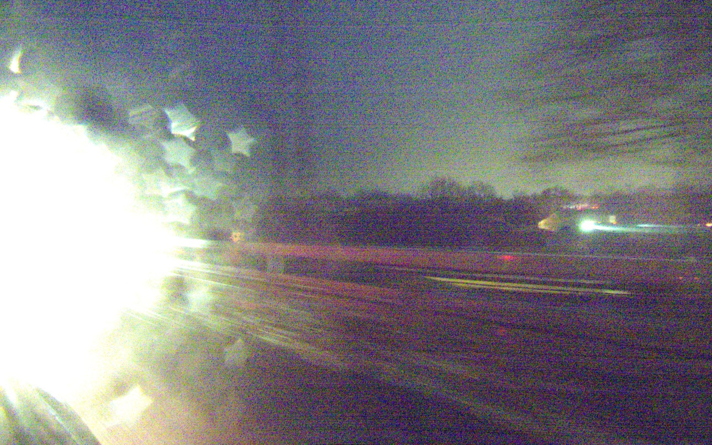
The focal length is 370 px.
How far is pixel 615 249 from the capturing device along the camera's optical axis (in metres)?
2.88

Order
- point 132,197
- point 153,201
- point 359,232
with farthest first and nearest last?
1. point 359,232
2. point 153,201
3. point 132,197

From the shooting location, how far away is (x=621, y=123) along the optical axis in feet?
20.8

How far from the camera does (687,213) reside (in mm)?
8529

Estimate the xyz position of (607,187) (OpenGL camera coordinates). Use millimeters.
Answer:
(4618, 599, -6643)

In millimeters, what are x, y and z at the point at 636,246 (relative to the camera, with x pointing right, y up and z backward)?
(2122, -184, -2742)

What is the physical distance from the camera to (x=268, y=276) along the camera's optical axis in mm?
16554

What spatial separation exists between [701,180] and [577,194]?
3372 millimetres

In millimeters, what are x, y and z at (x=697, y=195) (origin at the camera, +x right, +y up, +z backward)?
(7986, 573, -8508)

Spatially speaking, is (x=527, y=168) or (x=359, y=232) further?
(x=359, y=232)

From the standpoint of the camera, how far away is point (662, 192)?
10.1 m

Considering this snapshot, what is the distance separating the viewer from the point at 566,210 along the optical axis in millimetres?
7429

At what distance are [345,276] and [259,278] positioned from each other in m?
3.75

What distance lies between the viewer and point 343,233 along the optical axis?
72.3 metres

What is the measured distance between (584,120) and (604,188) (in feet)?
4.36

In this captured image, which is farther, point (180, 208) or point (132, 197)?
point (180, 208)

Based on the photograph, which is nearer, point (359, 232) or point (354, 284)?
point (354, 284)

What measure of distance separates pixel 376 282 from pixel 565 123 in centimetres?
1032

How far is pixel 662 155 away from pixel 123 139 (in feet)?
115

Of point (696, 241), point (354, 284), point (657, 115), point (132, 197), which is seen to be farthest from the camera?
point (132, 197)

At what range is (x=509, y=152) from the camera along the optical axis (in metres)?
9.61

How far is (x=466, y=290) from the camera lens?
17655 mm

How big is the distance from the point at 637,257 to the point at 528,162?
5.58m
